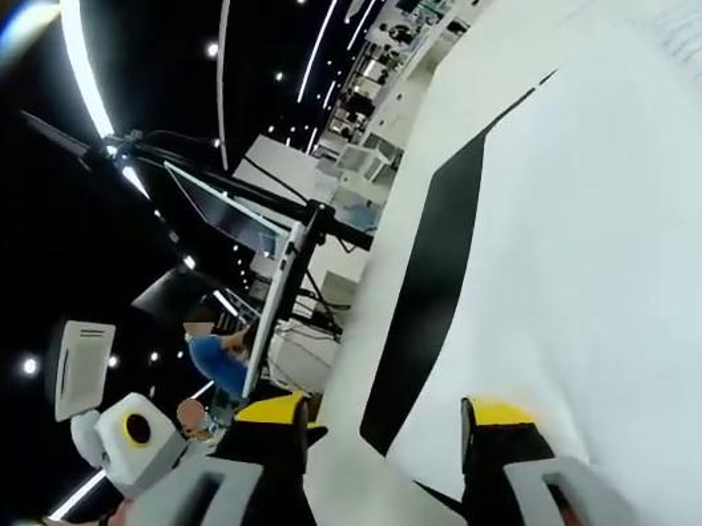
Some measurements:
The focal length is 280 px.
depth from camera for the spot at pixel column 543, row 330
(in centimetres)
10.0

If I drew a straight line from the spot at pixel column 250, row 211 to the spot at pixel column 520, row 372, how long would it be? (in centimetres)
36.8

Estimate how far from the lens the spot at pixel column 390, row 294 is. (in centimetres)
31.8

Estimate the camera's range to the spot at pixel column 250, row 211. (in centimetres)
37.4

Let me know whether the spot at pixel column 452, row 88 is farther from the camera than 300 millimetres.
Yep.

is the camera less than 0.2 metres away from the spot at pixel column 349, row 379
Nope.

